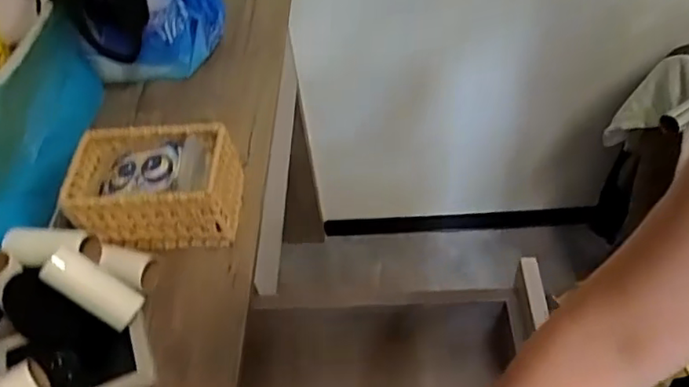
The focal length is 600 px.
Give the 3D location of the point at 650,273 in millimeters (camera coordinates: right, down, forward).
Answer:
(186, 49, 362)

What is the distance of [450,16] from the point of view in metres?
1.06

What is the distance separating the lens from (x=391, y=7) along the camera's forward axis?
1016mm

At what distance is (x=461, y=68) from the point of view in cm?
119.9

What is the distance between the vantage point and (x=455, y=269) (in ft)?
5.07

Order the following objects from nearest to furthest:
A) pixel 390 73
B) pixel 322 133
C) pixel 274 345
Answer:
pixel 274 345, pixel 390 73, pixel 322 133

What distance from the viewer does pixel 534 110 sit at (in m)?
1.30

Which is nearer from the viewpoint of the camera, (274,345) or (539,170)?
(274,345)

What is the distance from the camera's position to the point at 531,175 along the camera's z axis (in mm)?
1429

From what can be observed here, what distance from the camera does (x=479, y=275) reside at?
1.53 meters

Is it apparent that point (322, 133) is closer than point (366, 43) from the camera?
No

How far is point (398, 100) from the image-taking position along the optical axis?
4.179 feet

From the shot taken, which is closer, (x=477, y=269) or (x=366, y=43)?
(x=366, y=43)

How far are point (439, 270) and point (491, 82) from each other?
1.756 ft

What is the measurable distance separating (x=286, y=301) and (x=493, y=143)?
2.627ft

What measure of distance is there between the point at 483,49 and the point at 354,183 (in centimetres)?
46.2

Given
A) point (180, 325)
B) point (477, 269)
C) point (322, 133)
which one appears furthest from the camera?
point (477, 269)

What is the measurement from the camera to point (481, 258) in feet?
5.05

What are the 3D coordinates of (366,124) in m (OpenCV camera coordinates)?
(0.048, -0.154, 1.337)

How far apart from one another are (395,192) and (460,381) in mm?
743

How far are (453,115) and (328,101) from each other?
27.5cm

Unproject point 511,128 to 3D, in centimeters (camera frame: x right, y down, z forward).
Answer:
(37.4, -14.5, 134.1)

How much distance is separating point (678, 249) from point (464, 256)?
121.3 cm
